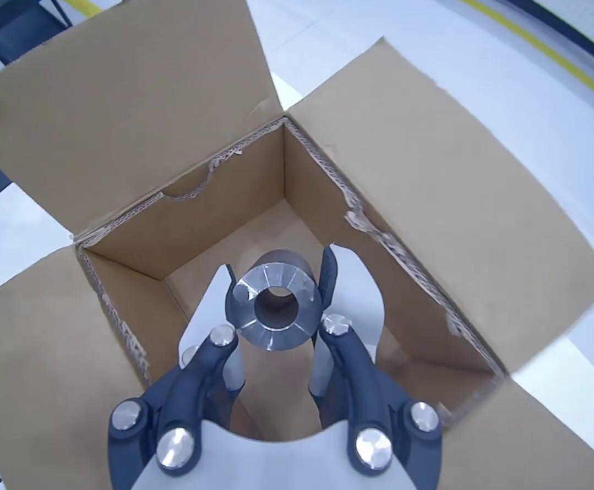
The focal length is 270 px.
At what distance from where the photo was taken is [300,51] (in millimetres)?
1353

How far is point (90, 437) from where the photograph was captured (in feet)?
0.564

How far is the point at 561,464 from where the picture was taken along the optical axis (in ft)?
0.528

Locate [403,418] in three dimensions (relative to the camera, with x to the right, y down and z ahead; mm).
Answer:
(28, 46, 69)

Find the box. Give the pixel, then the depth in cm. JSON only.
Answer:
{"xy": [410, 185], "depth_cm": 23.7}

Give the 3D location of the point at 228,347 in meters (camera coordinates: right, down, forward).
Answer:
(-0.022, 0.034, 0.086)

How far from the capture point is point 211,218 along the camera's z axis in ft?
1.064

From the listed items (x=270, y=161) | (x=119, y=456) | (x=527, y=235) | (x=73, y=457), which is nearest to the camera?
(x=119, y=456)

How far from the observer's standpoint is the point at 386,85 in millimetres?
260

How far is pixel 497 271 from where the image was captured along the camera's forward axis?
214 mm

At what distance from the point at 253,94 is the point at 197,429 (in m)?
0.256

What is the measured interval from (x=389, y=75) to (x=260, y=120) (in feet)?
0.443

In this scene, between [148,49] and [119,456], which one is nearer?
[119,456]

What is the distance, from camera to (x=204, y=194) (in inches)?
10.97

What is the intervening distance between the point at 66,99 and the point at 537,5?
7.979ft

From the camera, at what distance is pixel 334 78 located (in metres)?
0.267

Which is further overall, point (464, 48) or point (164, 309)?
point (464, 48)

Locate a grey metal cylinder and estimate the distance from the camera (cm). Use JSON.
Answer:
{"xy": [274, 309], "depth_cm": 11.0}

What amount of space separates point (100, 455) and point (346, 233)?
10.80 inches
